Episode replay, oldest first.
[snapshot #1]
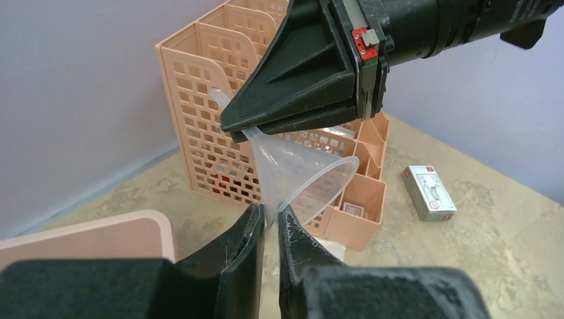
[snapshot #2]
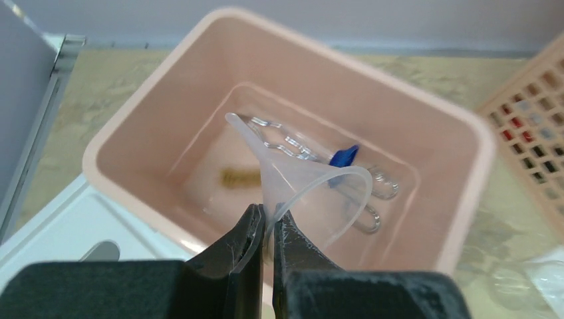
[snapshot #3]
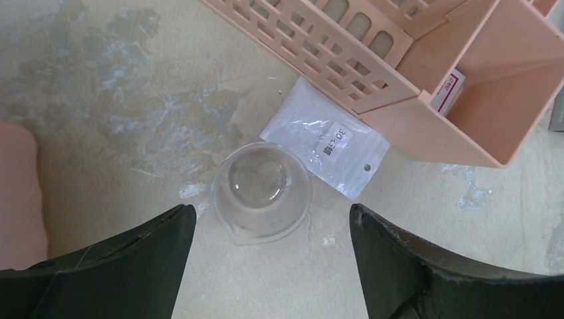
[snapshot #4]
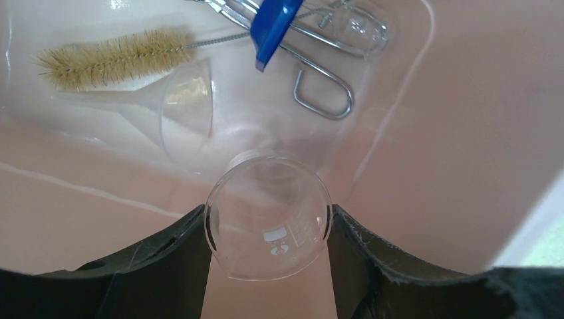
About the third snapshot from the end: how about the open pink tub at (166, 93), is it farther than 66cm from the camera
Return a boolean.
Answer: False
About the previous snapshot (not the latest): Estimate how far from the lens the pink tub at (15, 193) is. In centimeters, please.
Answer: 17cm
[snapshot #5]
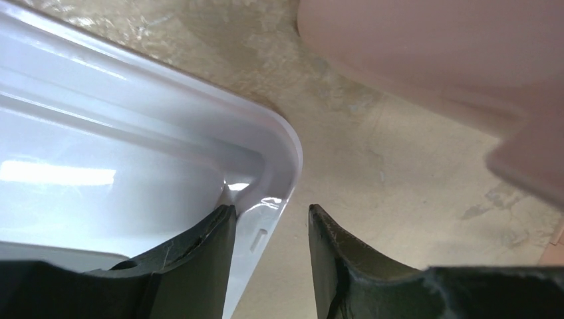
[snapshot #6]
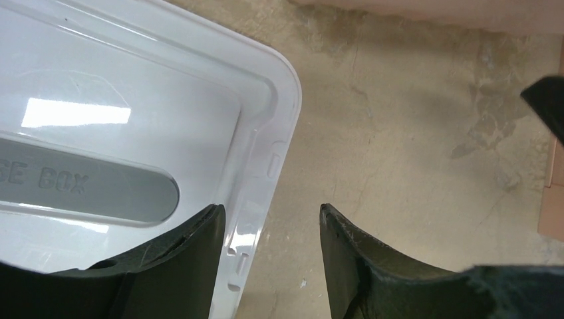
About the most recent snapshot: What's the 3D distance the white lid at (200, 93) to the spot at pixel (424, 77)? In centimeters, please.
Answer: 18cm
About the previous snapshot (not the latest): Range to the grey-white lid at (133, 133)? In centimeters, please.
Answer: 13cm
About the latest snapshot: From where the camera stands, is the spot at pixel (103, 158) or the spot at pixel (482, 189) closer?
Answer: The spot at pixel (103, 158)
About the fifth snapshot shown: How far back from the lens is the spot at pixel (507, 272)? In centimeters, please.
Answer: 3cm
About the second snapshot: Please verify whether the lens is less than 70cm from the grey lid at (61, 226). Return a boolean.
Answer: True
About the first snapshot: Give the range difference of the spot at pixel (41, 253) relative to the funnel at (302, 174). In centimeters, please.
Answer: 16cm
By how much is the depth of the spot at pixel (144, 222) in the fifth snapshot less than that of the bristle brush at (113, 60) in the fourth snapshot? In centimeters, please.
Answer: 4cm
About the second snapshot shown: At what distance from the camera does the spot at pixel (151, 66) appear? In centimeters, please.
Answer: 44cm
